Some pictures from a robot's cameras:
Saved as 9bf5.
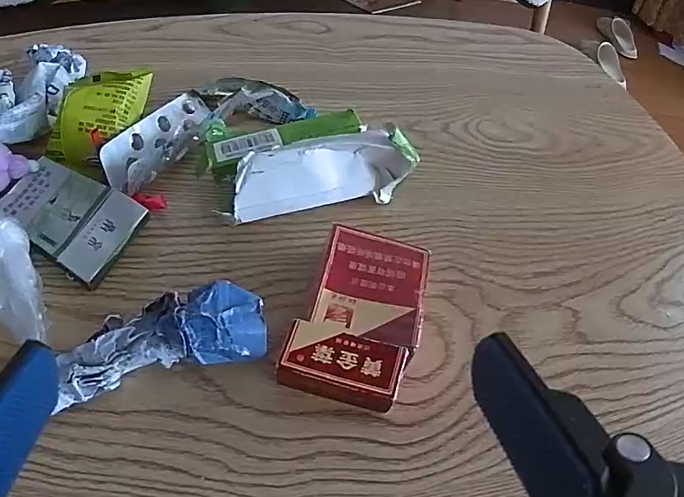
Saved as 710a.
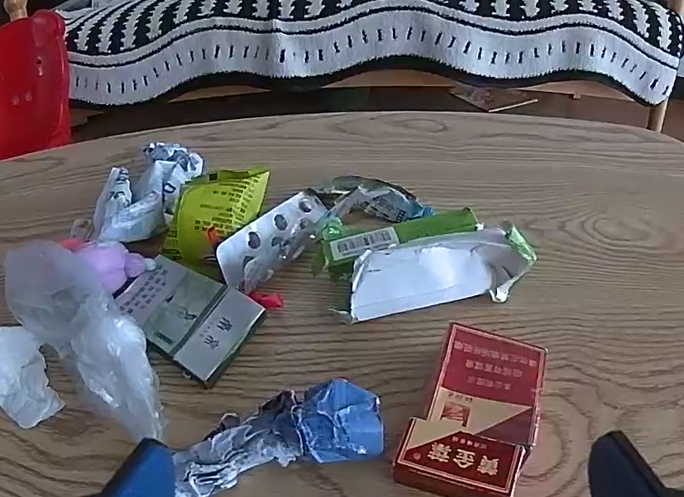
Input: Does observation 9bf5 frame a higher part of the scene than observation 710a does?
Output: no
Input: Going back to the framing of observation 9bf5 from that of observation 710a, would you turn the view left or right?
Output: right
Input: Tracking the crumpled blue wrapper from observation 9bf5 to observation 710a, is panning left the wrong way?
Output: yes
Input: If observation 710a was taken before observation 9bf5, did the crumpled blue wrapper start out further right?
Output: yes
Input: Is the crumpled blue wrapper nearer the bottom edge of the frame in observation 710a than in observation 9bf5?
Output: yes
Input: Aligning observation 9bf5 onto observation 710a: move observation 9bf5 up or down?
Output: down
